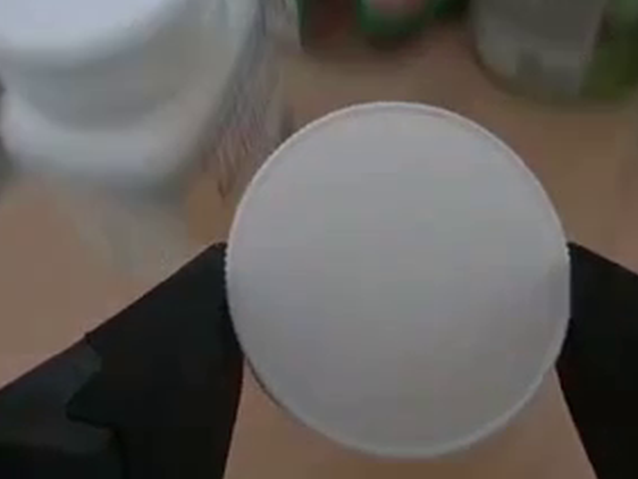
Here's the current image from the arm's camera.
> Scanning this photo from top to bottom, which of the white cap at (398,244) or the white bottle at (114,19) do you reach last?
the white cap
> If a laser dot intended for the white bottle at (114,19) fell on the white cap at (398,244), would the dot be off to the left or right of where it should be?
right
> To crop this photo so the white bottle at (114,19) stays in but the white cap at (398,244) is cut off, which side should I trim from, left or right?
right
